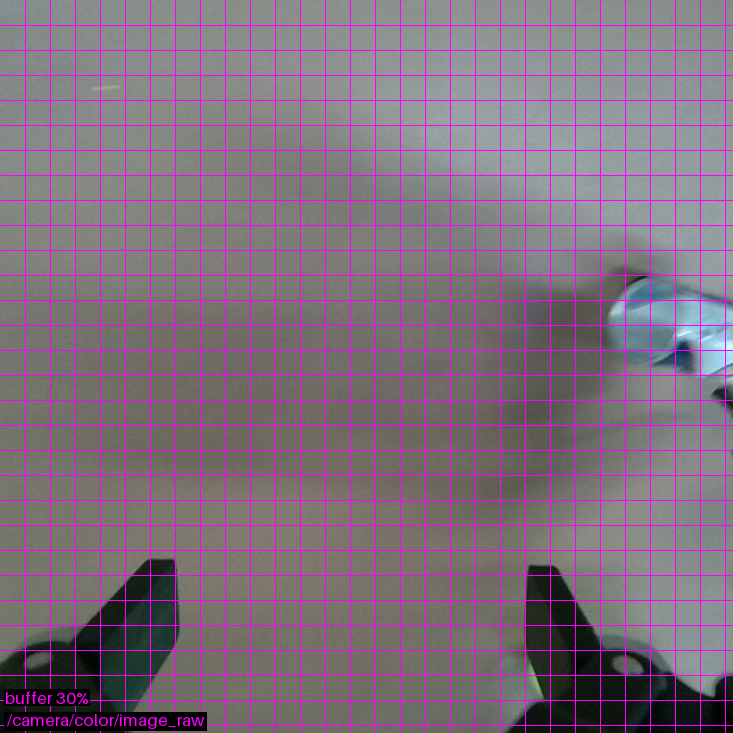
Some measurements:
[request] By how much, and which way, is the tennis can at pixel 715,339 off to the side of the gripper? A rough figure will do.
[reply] For the tennis can at pixel 715,339: 28cm to the right.
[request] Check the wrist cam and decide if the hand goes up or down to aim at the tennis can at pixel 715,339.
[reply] Up, in the image.
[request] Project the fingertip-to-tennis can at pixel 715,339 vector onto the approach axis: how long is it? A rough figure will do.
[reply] Close to 32cm.
